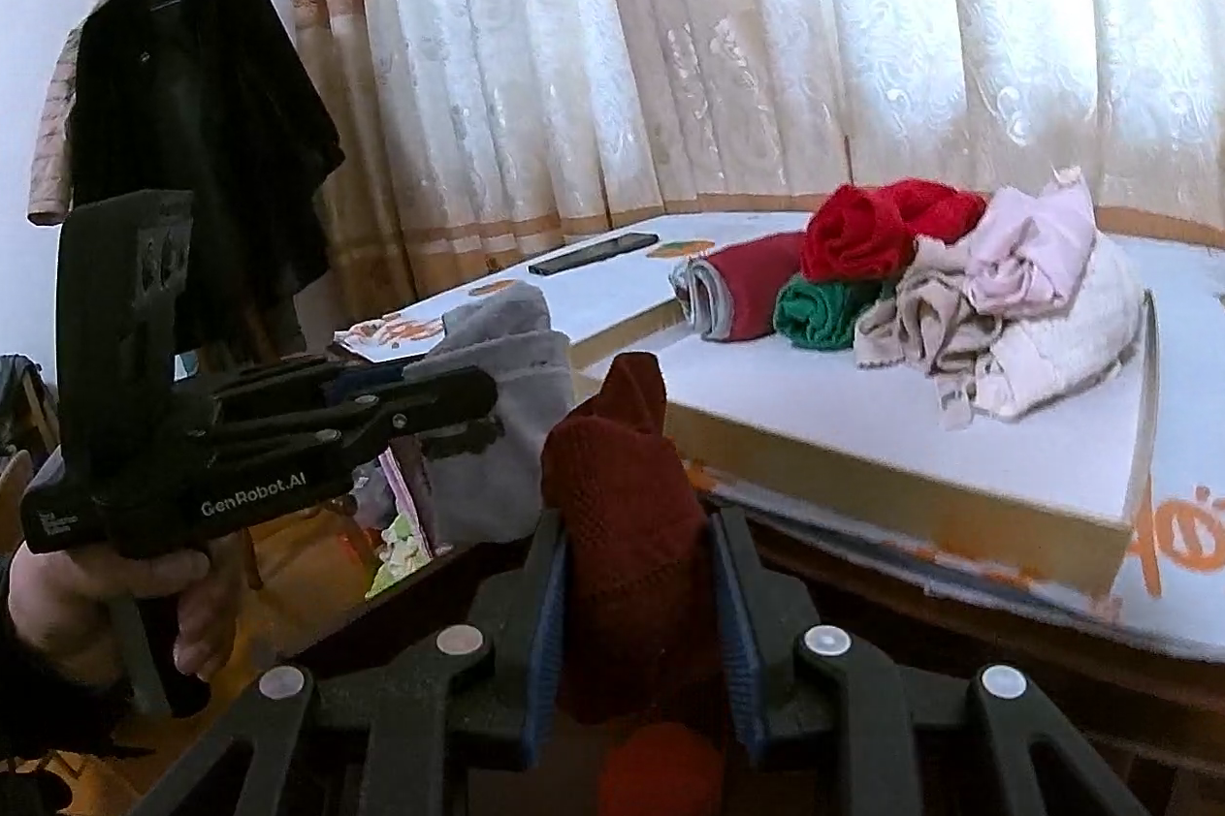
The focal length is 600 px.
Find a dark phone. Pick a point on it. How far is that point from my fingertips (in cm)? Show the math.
Where the fingertips would meet: at (641, 538), depth ~ 12.9 cm
Dark phone: at (616, 245), depth ~ 75.2 cm
Ahead = object depth - fingertip depth = 75.2 - 12.9 = 62.3 cm
Right of the fingertips ~ -2.7 cm
Down from the fingertips ~ -20.0 cm
Straight-line distance = sqrt(ahead**2 + right**2 + down**2) = sqrt(62.3**2 + (-2.7)**2 + (-20.0)**2) = 65.5 cm
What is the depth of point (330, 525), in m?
1.523
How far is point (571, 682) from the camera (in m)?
0.105
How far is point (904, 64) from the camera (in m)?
0.574
